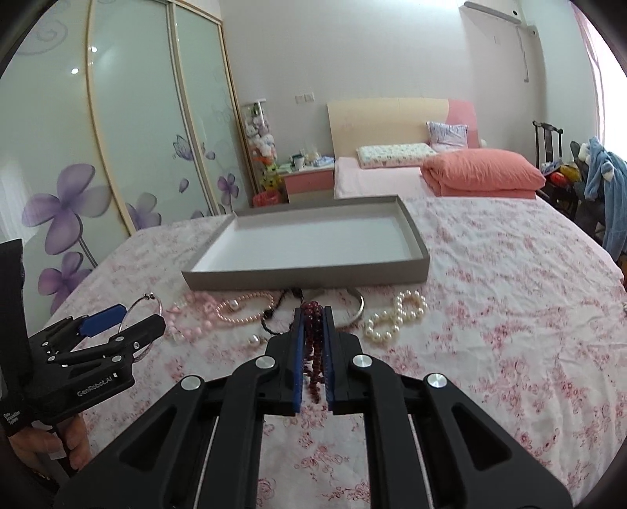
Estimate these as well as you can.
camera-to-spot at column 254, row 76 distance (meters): 1.8
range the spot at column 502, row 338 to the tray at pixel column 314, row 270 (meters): 0.2
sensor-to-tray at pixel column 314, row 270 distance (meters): 0.3
